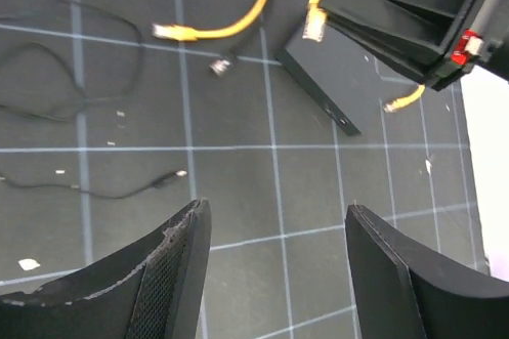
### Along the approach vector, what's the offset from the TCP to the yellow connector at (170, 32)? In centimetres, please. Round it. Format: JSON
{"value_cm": 30}

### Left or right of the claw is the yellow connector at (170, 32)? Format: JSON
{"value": "left"}

